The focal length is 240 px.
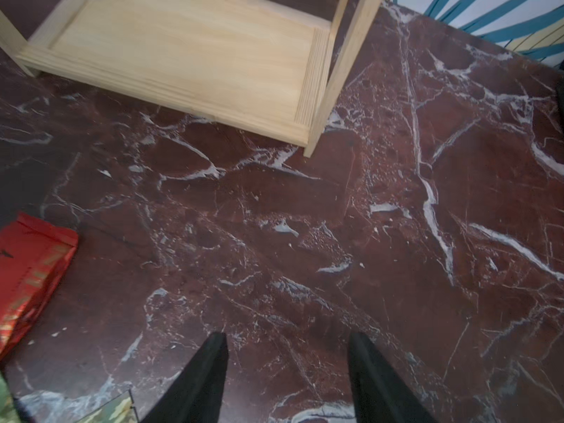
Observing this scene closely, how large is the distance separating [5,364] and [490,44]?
694 millimetres

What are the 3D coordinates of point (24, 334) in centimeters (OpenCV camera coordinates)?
(-19.9, 8.8, 18.7)

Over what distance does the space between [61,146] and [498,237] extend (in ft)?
1.571

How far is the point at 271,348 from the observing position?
206 millimetres

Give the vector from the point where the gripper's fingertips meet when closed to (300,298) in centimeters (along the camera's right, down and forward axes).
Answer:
(1.5, 2.6, 12.7)

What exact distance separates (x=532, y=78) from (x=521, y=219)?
0.831 ft

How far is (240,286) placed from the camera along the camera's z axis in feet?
0.715

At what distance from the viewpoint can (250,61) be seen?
0.901 ft

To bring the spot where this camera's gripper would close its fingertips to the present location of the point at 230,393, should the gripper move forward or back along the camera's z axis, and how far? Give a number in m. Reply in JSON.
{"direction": "forward", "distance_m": 0.097}

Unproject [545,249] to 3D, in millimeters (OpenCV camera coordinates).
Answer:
(314, 42, 277)

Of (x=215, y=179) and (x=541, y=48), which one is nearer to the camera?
(x=215, y=179)

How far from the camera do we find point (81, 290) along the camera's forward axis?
20.1 centimetres

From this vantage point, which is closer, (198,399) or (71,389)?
(198,399)

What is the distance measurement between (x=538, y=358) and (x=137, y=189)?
0.428 metres

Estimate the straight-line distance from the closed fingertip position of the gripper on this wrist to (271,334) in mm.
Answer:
125

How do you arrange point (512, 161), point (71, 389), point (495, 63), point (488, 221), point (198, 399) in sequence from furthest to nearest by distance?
1. point (495, 63)
2. point (512, 161)
3. point (488, 221)
4. point (71, 389)
5. point (198, 399)

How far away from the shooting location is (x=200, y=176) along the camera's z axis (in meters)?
0.245

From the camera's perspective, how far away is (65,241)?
7.92 inches

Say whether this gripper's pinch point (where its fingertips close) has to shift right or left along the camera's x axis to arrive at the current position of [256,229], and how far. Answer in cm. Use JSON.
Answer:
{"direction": "left", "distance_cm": 2.7}

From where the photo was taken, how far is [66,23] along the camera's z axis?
0.251 m

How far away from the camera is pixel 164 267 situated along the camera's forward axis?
214 millimetres

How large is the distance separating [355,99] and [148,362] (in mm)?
340

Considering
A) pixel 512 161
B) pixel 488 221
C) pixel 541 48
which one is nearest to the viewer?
pixel 488 221

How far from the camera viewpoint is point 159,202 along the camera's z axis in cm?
23.1

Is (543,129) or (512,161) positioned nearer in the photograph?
(512,161)

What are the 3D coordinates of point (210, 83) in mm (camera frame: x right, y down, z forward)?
(-77, -130, 257)

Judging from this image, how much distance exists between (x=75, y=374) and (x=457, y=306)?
0.341m
